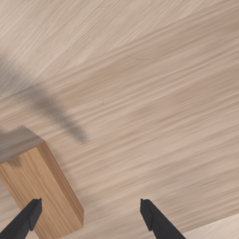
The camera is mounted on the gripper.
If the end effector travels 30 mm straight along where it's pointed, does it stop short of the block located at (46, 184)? Yes
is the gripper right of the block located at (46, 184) Yes
